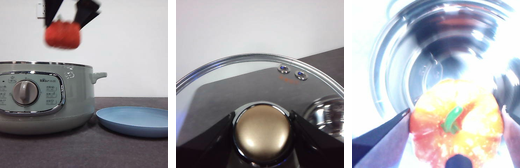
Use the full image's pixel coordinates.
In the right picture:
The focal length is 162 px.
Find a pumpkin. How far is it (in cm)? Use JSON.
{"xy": [457, 130], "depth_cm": 11.5}
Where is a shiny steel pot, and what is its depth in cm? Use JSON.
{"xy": [446, 56], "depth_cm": 31.8}
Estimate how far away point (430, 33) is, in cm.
29.4
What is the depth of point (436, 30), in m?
0.29
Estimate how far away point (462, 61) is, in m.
0.32
